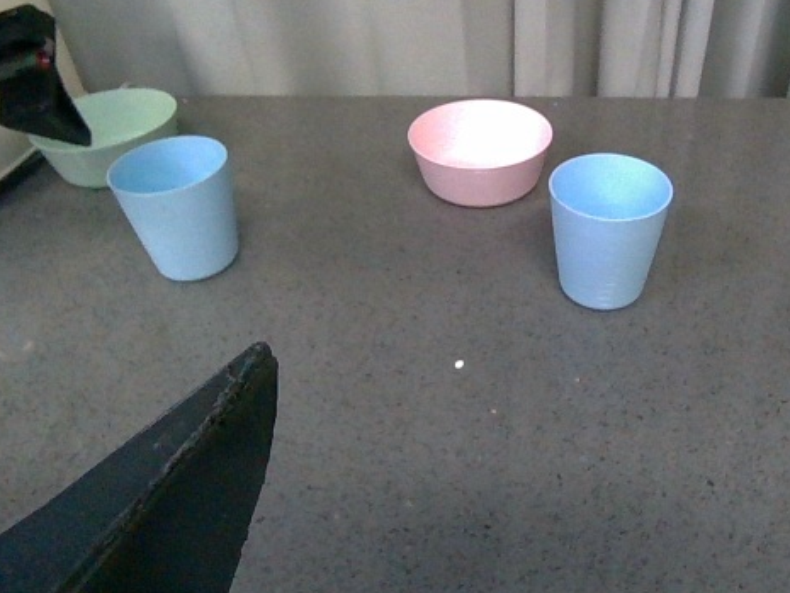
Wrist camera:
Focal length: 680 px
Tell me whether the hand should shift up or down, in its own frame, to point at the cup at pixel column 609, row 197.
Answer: Down.
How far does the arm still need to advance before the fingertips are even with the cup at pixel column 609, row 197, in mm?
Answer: 328 mm.
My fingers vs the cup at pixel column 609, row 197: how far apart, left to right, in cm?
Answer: Right by 6.6 cm.
